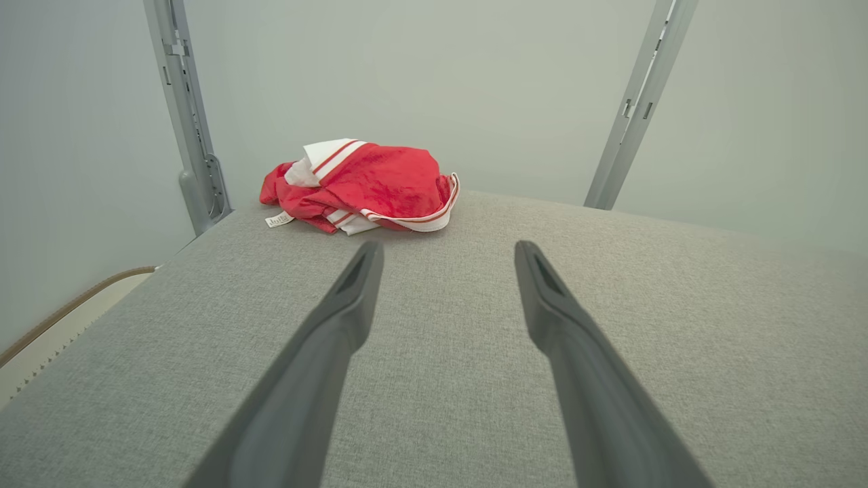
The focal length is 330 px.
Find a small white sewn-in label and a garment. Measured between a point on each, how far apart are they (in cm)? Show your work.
Small white sewn-in label: at (281, 219), depth ≈ 39.0 cm
Garment: at (363, 185), depth ≈ 36.2 cm
Offset across the image ≈ 10.8 cm
Depth offset = 39.0 - 36.2 = 2.8 cm
Distance = √(offset across the image² + depth offset²) = √(10.8² + 2.8²) = 11.2 cm
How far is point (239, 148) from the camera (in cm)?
83.8
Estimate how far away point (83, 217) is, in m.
0.507
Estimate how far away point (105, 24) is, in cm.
49.7
